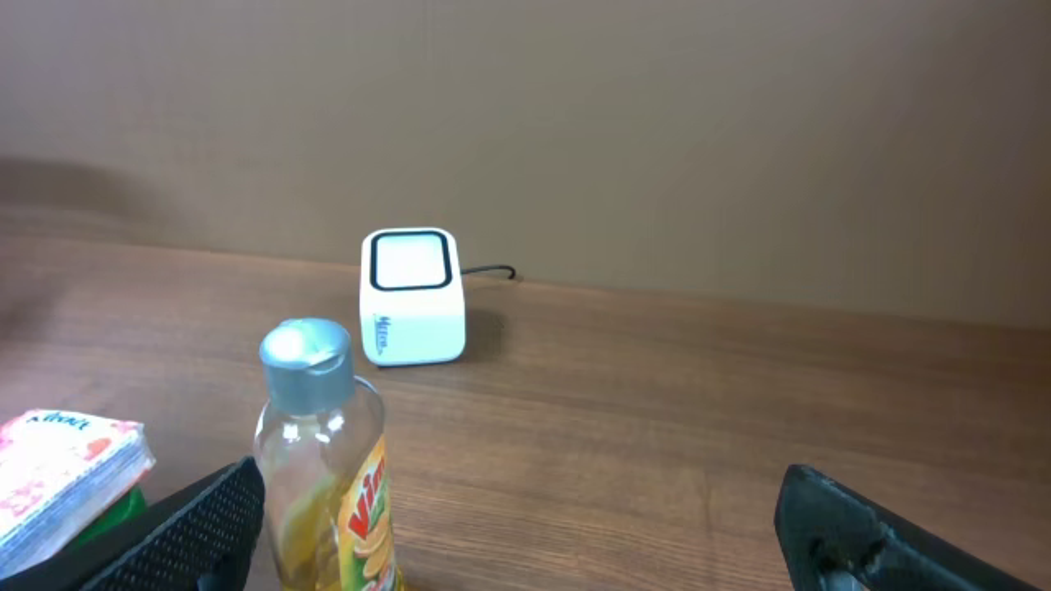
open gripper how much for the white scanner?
88mm

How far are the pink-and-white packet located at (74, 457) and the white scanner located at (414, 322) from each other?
265mm

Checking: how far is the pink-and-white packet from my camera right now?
207mm

